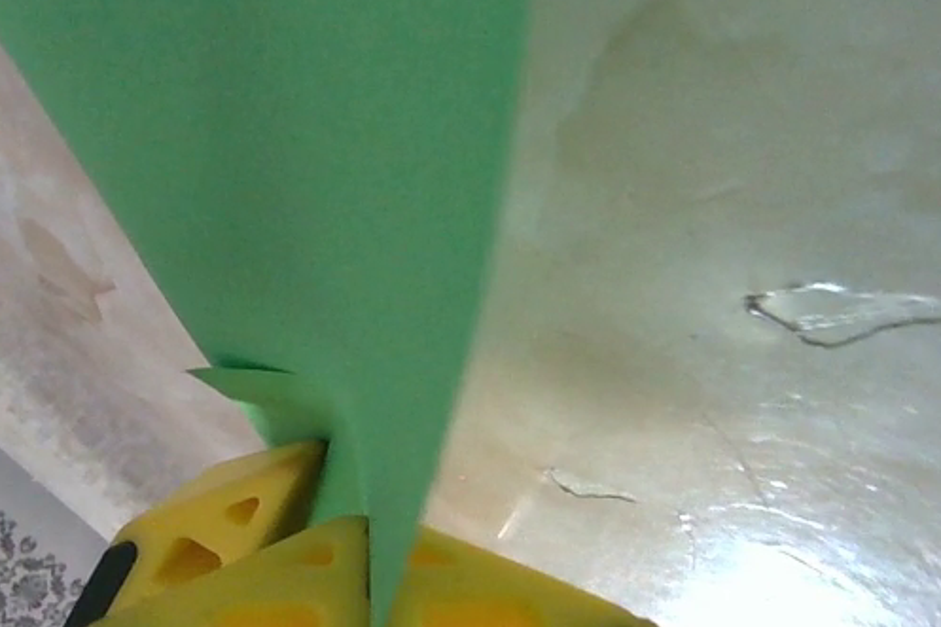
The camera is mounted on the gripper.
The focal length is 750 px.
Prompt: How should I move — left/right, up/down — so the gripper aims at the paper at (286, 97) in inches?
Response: left: 0.3 inches and up: 2.2 inches

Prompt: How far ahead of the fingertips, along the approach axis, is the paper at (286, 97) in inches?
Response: approx. 0.5 inches

